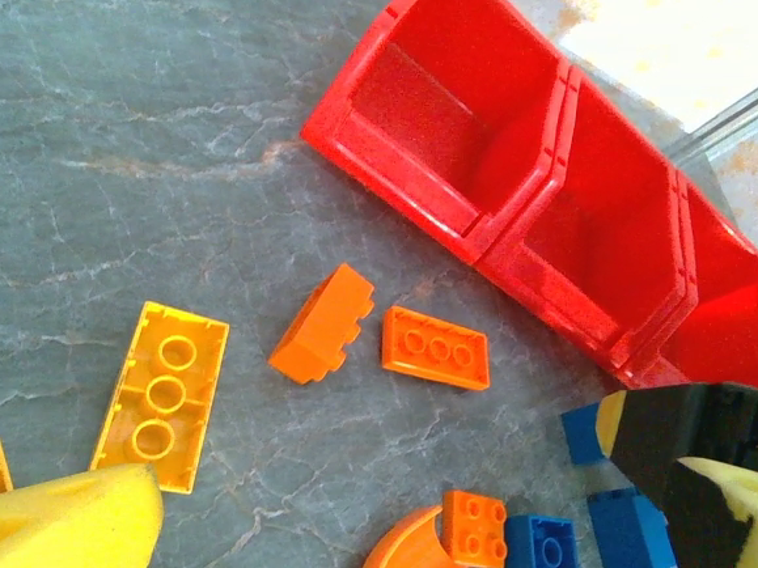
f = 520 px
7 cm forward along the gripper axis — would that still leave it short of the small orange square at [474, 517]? Yes
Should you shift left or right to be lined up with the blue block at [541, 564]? right
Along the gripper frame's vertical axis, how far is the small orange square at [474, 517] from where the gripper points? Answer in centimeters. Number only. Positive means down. 13
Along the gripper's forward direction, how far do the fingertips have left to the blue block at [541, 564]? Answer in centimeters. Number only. 10
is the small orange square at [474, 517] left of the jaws No
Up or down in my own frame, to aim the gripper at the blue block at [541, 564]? down
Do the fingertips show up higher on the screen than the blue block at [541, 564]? Yes
